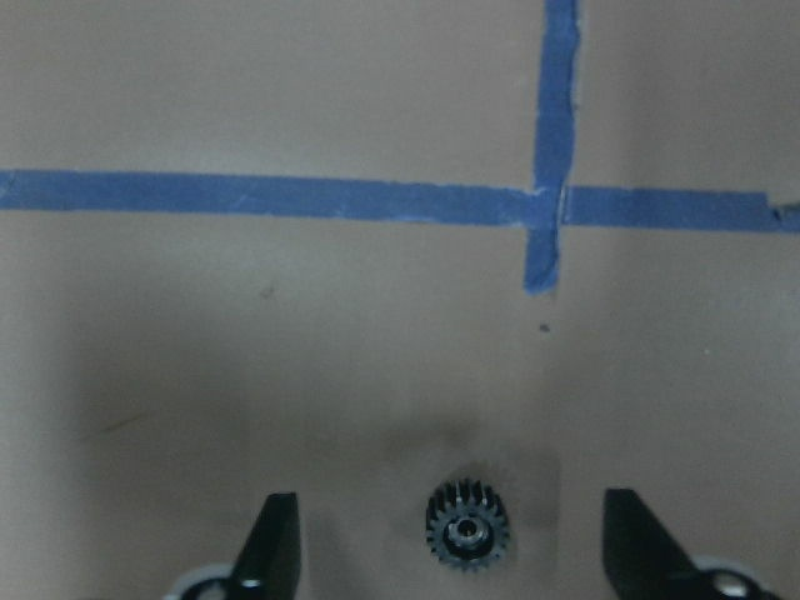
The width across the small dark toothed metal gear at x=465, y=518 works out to 2.2 centimeters.
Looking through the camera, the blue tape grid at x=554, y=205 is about 14.7 centimeters away.
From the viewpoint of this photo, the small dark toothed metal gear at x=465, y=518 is 15.4 centimeters away.
